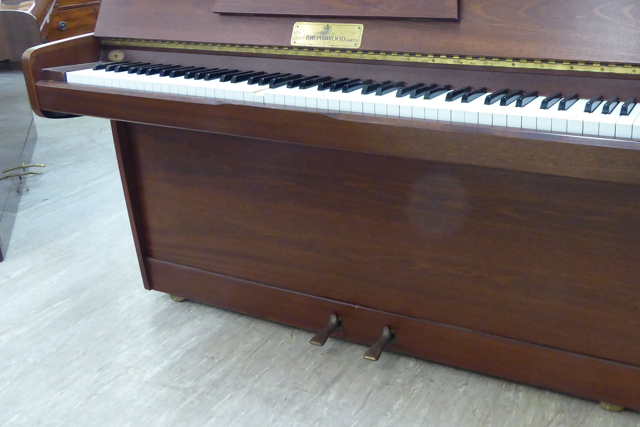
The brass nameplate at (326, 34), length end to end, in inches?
Probably 6.1 inches.
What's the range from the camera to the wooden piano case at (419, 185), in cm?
Looks like 219.1 centimetres.
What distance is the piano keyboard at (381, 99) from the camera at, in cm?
Roughly 195.3 centimetres from the viewpoint.
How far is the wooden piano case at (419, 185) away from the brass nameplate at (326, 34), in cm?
Around 39.1 centimetres.
